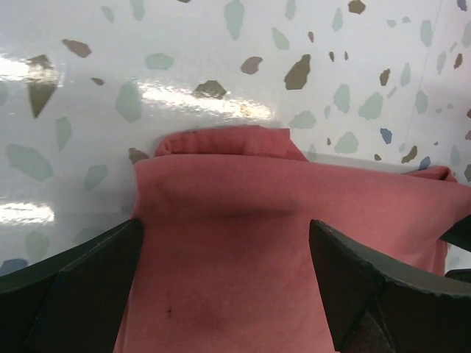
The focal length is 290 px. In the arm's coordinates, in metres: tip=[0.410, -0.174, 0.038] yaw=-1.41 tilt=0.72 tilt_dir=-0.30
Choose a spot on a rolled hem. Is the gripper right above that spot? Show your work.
Rolled hem: pixel (221, 138)
Where the gripper would land: (221, 222)
Error right in the image ≈ 0.003 m
Error up in the image ≈ 0.044 m
Image right, in the arm's axes = (cos(yaw), sin(yaw)) = (cos(-1.41), sin(-1.41)) = (0.160, -0.987)
Image up, in the arm's axes = (-sin(yaw), cos(yaw)) = (0.987, 0.160)
Move = error right × image right + error up × image up = 0.003 × (0.160, -0.987) + 0.044 × (0.987, 0.160) = (0.044, 0.004) m
Goal = tip + move = (0.410, -0.174) + (0.044, 0.004) = (0.454, -0.170) m
Distance to move = √(0.044² + 0.004²) = 0.044 m
Lined up (within 0.02 m)? 0.044 ≥ 0.02, so no
